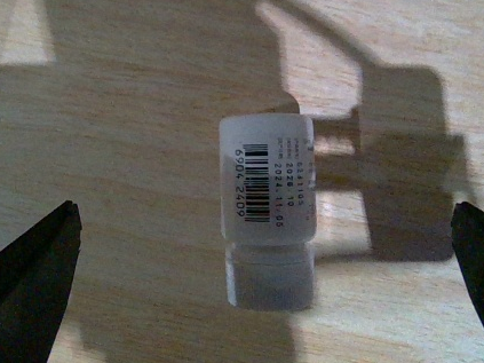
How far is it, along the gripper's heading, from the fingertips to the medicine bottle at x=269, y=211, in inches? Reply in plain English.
0.9 inches ahead.
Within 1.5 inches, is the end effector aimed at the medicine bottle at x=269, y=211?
Yes.
